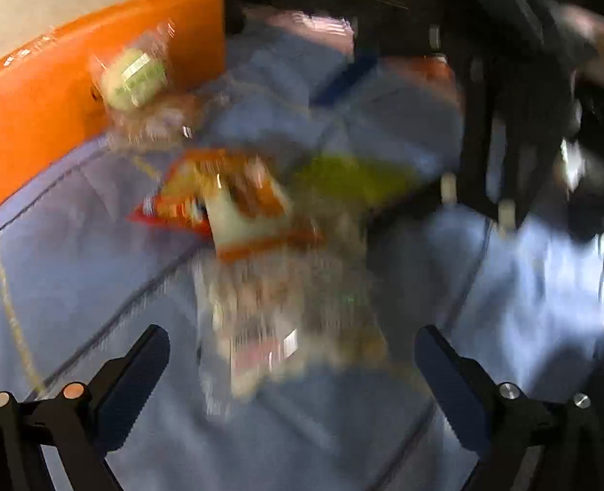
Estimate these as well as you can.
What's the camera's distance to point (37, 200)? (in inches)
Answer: 8.5 inches from the camera.
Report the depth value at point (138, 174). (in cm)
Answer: Looks like 24.0 centimetres.
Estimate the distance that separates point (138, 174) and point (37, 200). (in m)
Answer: Around 0.125 metres.
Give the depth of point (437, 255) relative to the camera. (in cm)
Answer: I'd estimate 20.6 centimetres.
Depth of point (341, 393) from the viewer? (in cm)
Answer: Around 14.5 centimetres.
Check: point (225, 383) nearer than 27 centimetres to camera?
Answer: yes
